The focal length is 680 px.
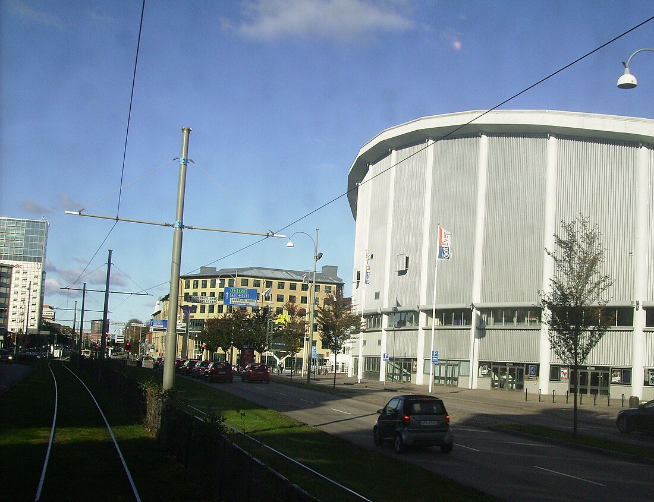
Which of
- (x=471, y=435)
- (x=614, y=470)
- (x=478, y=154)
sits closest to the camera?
(x=614, y=470)

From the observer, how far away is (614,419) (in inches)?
1391

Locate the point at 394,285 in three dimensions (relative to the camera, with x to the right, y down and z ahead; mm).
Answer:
(7059, 3607, 70625)

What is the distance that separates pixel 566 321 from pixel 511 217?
34502 mm

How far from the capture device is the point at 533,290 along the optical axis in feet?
182

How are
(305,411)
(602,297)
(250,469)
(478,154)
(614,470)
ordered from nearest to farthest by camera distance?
(250,469)
(614,470)
(305,411)
(602,297)
(478,154)

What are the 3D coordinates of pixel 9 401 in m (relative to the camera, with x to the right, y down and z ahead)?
(-13.54, 6.45, 28.83)

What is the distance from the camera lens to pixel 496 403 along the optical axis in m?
43.9

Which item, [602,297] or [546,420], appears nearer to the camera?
[546,420]

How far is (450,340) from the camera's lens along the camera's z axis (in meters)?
61.9

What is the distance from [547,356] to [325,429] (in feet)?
114

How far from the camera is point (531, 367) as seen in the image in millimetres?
53250

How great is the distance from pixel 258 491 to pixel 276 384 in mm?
47190

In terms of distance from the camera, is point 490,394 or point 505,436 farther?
point 490,394

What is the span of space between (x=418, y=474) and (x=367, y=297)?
210 feet

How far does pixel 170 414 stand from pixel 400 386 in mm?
47531

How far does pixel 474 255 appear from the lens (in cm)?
6016

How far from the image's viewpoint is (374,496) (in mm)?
12188

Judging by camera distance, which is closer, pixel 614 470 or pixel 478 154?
pixel 614 470

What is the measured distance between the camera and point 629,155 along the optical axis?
5288 centimetres

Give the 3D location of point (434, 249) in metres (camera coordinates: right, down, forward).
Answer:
(10.22, -0.17, 64.31)

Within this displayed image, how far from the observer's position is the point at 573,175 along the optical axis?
5506cm

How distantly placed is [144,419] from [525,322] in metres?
41.1
